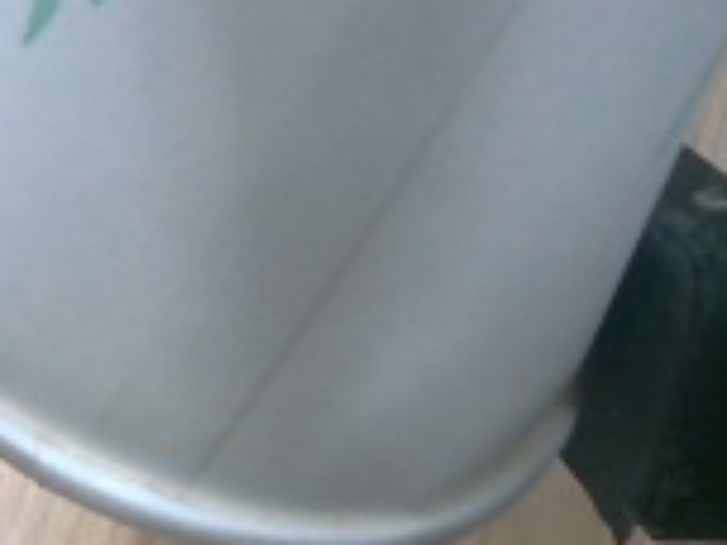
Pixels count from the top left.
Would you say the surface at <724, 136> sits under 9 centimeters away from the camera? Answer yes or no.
no
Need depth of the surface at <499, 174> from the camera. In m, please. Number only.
0.064
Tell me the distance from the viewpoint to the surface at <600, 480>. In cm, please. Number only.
9.3
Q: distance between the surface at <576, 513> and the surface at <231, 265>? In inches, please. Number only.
4.8
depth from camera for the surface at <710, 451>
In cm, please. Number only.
8.7
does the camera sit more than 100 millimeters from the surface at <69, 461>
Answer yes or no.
no
